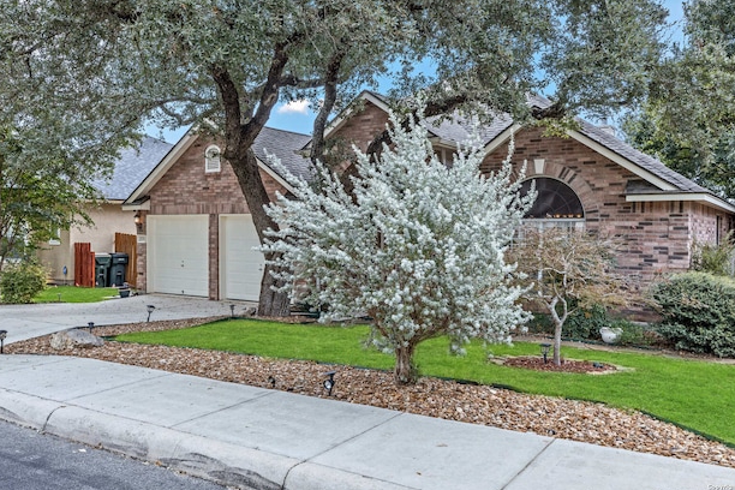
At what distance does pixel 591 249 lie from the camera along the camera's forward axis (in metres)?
8.49

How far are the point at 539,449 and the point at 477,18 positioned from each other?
6328 mm

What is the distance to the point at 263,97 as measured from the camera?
35.0 ft

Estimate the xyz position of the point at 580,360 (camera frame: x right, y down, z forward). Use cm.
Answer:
(293, 159, 838)

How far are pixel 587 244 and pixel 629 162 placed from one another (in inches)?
156

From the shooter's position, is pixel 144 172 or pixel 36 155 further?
pixel 144 172

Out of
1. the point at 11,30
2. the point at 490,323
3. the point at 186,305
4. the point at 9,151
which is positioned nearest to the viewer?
the point at 490,323

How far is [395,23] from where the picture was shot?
7.80m

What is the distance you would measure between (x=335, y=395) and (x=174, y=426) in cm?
167

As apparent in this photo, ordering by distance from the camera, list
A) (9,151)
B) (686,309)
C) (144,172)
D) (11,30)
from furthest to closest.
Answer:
(144,172) → (9,151) → (686,309) → (11,30)

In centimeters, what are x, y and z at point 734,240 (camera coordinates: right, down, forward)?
(869, -10, 1439)

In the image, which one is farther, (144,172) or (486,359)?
(144,172)

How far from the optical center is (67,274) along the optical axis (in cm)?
2127

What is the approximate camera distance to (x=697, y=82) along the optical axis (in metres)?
9.72

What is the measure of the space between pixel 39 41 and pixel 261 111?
3.62 m

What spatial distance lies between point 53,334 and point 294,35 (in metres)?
5.97

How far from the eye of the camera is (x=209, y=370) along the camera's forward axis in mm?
7496

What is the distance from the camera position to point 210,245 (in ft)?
52.3

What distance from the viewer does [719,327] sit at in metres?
9.24

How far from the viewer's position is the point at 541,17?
9.97 meters

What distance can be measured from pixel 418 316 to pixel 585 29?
23.0 feet

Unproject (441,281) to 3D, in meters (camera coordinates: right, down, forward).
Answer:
(0.64, 0.32, 5.28)

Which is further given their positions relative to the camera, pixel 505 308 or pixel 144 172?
pixel 144 172
